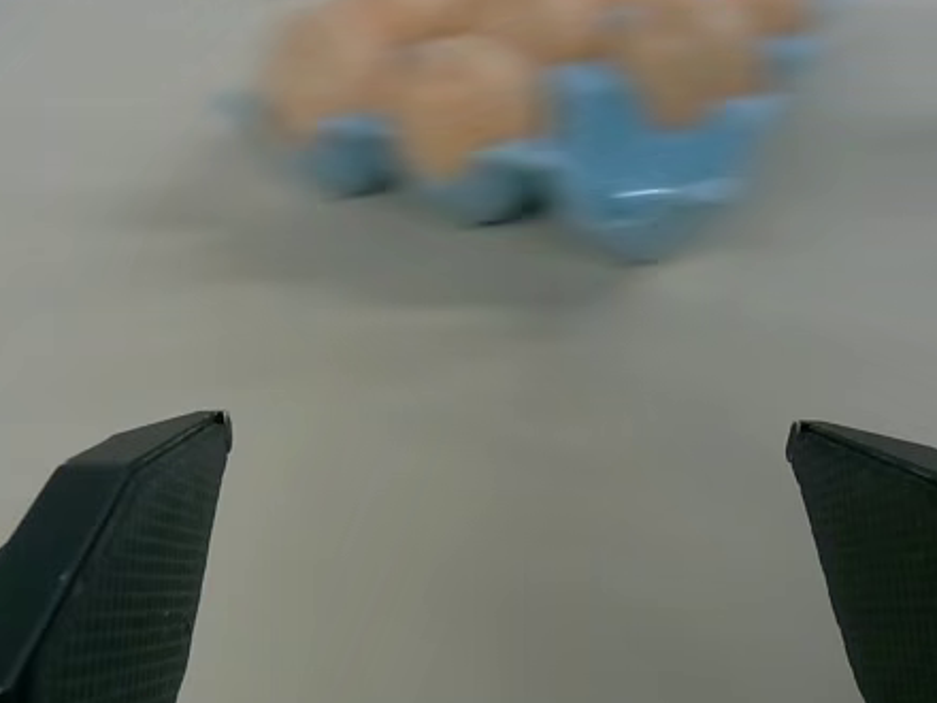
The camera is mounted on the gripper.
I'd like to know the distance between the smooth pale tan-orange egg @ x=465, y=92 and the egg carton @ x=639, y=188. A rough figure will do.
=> around 6 centimetres
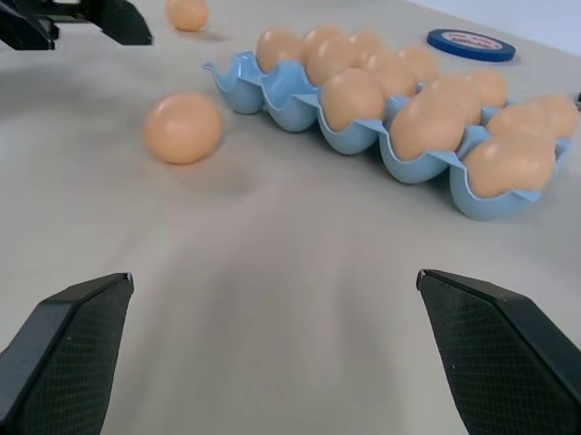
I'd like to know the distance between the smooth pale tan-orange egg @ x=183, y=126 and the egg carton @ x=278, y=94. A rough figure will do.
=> around 10 centimetres
